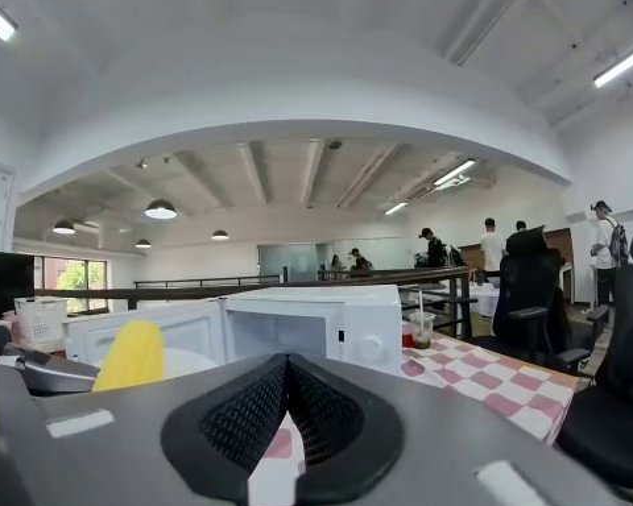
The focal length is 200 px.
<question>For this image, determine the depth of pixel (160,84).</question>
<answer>About 1137 millimeters</answer>
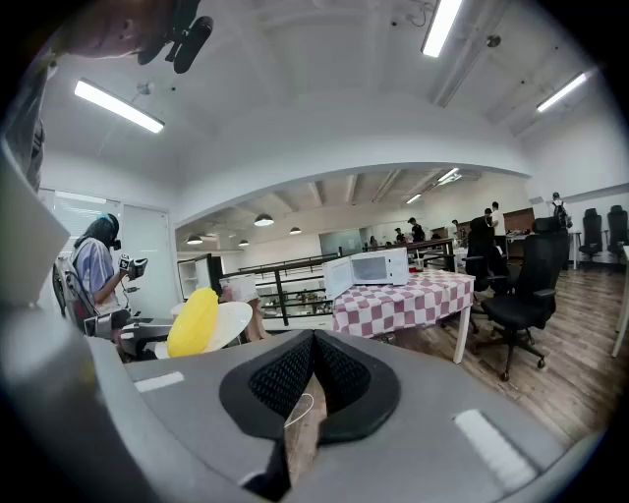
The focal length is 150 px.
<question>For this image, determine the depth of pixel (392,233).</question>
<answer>About 5765 millimeters</answer>
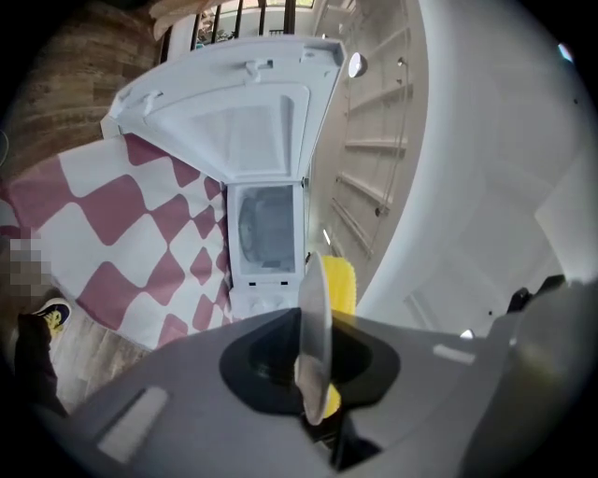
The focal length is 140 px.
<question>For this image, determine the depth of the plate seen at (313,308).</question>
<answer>About 98 millimeters</answer>
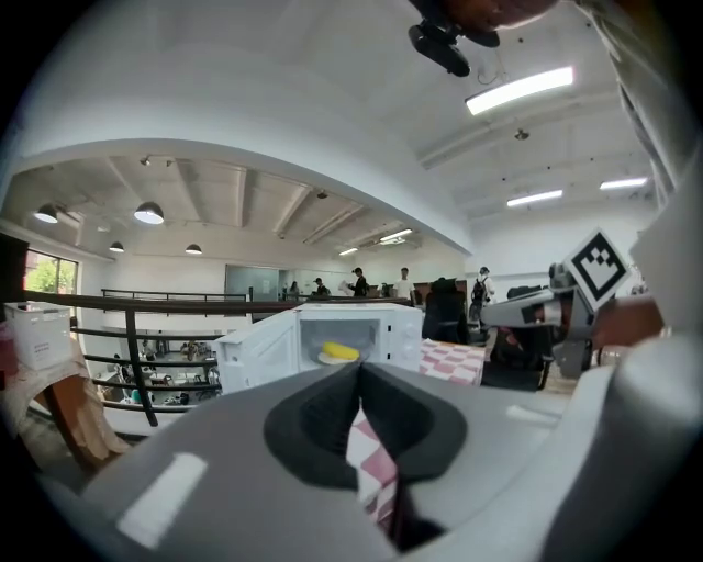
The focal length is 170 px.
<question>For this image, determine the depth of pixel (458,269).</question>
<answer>About 4410 millimeters</answer>
